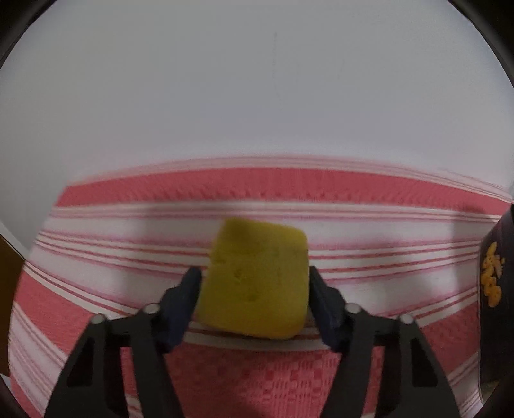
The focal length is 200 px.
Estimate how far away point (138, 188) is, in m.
0.170
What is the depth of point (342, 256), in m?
0.116
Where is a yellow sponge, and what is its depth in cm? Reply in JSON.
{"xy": [254, 291], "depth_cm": 8.6}
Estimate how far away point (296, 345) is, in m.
0.088
